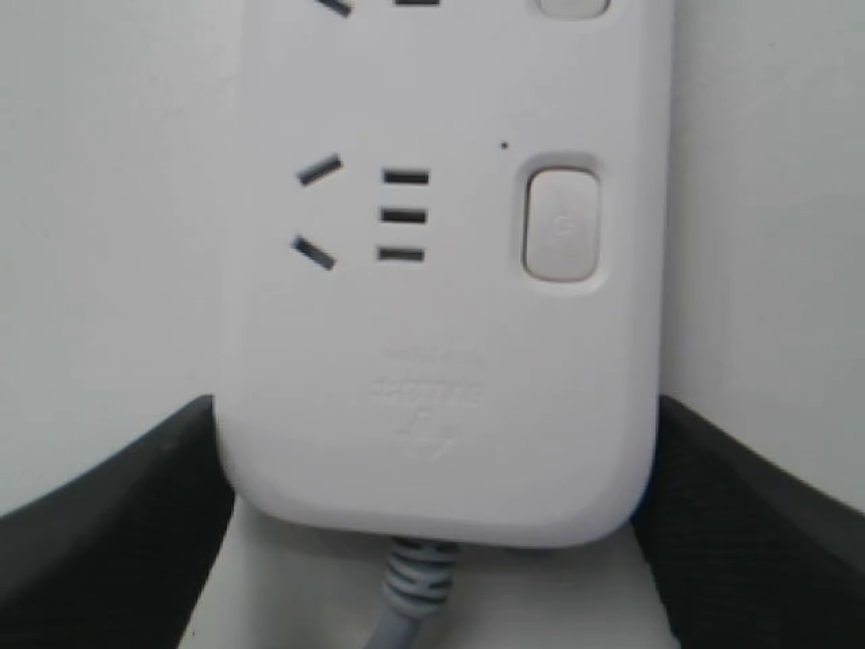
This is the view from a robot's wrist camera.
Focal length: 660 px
Question: Move the end effector until it points at the power strip — how far in each direction, sideways and vertical?
(1) right by 0.1 cm, down by 4.0 cm (2) right by 0.1 cm, up by 4.0 cm
Answer: (2) right by 0.1 cm, up by 4.0 cm

